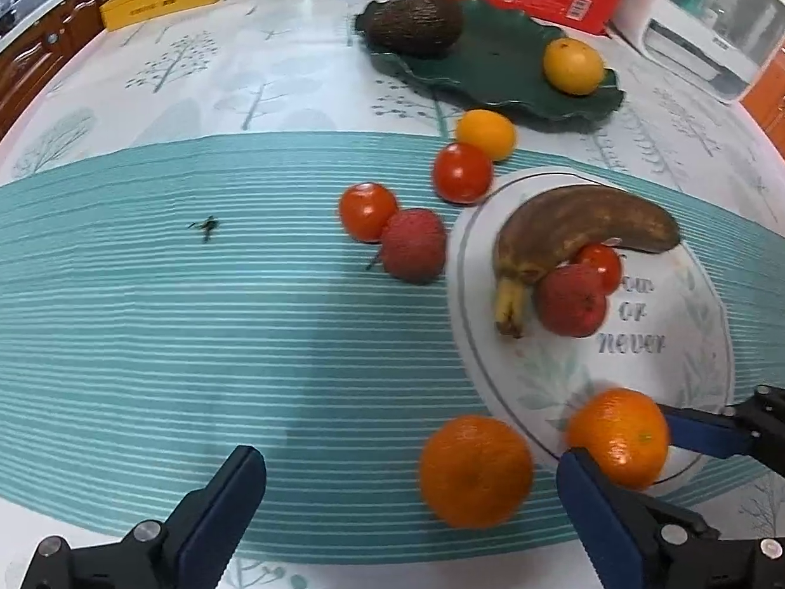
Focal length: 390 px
- To protect a centred gripper from the yellow-orange fruit located at (x=572, y=66), on which side should a bumper pad go, left or right?
= right
- If the wrist camera rolled 180 degrees about its lens axis, on which side of the yellow-orange fruit located at (x=572, y=66) would the avocado appear, left or right?
= right
